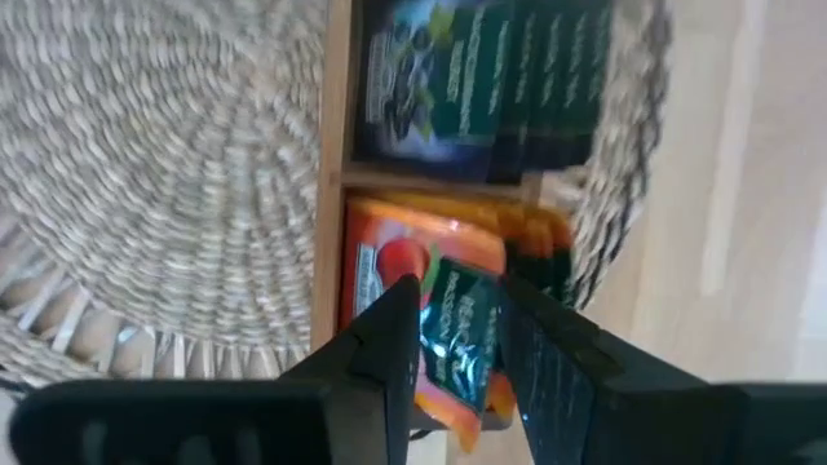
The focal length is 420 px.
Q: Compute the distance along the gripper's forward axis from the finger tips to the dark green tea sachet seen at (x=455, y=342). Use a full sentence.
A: The approach depth from the fingertips to the dark green tea sachet seen at (x=455, y=342) is about 9 mm.
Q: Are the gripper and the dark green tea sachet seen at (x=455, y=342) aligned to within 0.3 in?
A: no
